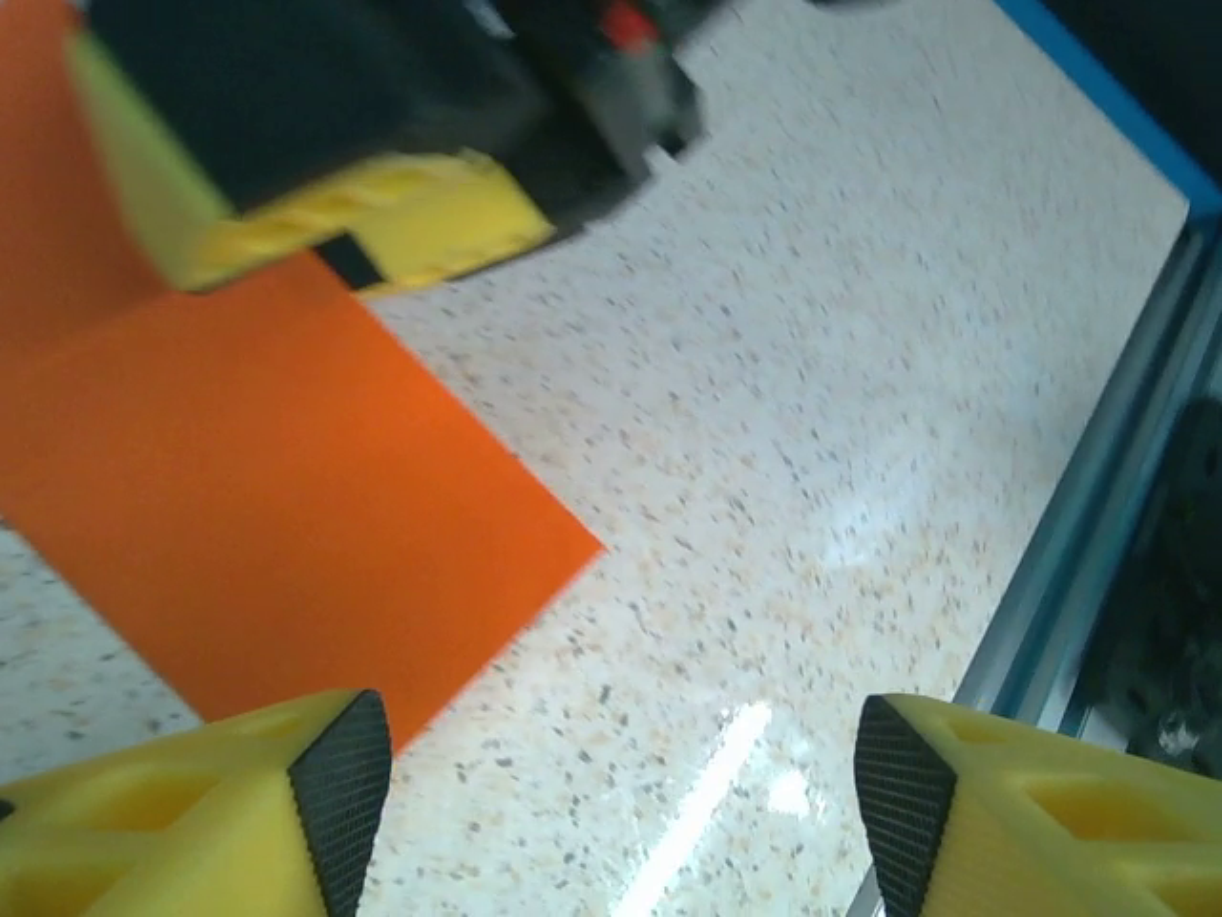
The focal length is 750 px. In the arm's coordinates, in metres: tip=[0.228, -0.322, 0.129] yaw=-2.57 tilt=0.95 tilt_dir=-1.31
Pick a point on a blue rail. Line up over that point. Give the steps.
Blue rail: at (1089, 537)
Going straight down, the gripper lands at: (446, 757)
Error right in the image ≈ 0.264 m
Error up in the image ≈ 0.091 m
Image right, in the arm's axes = (cos(yaw), sin(yaw)) = (cos(-2.57), sin(-2.57)) = (-0.841, -0.541)
Image up, in the arm's axes = (-sin(yaw), cos(yaw)) = (0.541, -0.841)
Move = error right × image right + error up × image up = 0.264 × (-0.841, -0.541) + 0.091 × (0.541, -0.841) = (-0.173, -0.219) m
Target = tip + move = (0.228, -0.322) + (-0.173, -0.219) = (0.055, -0.541) m
Distance to move = √((-0.173)² + (-0.219)²) = 0.279 m
Lined up to begin with (within 0.02 m)? 0.279 ≥ 0.02, so no
